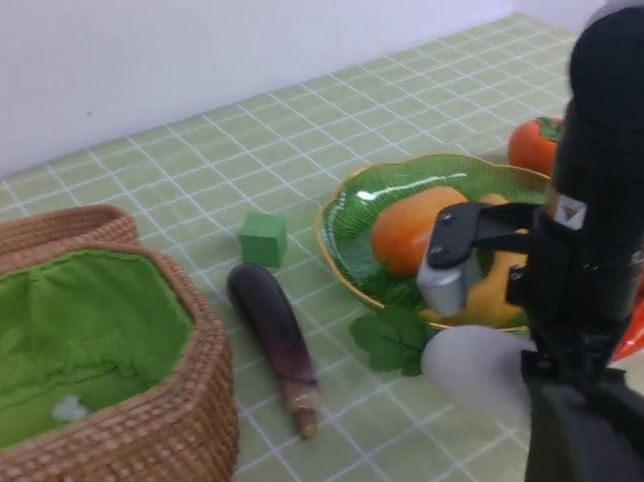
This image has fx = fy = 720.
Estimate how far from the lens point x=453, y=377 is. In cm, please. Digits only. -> 46.8
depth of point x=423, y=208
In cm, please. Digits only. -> 59.7
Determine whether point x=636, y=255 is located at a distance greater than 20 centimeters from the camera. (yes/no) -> Yes.
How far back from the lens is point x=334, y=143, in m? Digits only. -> 0.831
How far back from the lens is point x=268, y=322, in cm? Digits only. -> 52.6
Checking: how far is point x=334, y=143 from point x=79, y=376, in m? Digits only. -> 0.437
